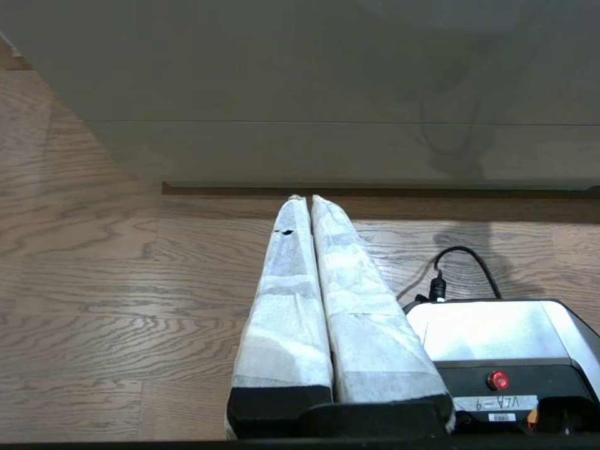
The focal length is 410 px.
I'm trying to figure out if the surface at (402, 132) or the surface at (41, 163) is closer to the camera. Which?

the surface at (402, 132)

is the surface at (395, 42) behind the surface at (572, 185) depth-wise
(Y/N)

N

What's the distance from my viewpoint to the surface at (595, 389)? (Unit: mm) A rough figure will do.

647mm

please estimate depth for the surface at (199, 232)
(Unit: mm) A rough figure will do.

930mm

